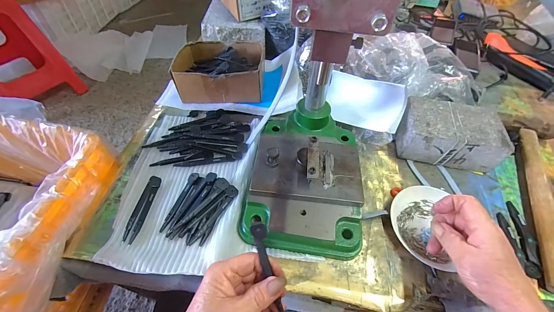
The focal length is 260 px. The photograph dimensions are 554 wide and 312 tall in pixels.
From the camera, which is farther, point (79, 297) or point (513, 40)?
point (513, 40)

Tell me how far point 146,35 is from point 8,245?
1.421 metres

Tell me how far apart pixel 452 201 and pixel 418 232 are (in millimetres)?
88

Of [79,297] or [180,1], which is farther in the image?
[180,1]

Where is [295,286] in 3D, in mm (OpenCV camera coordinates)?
(21, 153, 300)

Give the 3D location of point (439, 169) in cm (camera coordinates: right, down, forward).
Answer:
(27.5, 2.3, 43.1)

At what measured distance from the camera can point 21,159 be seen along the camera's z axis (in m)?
0.448

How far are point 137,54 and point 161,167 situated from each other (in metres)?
1.218

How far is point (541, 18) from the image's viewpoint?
2.114 feet

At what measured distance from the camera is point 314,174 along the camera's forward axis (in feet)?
1.067

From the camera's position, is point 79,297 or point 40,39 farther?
point 40,39

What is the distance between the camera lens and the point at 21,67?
111.2 centimetres

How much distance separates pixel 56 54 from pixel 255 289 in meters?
1.314

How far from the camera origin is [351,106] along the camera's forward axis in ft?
1.505

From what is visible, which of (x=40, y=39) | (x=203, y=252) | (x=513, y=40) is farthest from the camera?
(x=40, y=39)

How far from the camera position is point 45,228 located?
1.059 feet

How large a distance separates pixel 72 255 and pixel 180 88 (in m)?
0.298

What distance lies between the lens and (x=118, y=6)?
60.36 inches

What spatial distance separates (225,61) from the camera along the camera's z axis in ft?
1.590

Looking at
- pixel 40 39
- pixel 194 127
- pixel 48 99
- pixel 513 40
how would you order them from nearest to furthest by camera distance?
pixel 194 127, pixel 513 40, pixel 40 39, pixel 48 99

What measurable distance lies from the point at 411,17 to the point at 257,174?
0.707 metres

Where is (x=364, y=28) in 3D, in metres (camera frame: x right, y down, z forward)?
(0.065, -0.096, 0.191)

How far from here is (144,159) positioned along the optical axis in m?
0.410
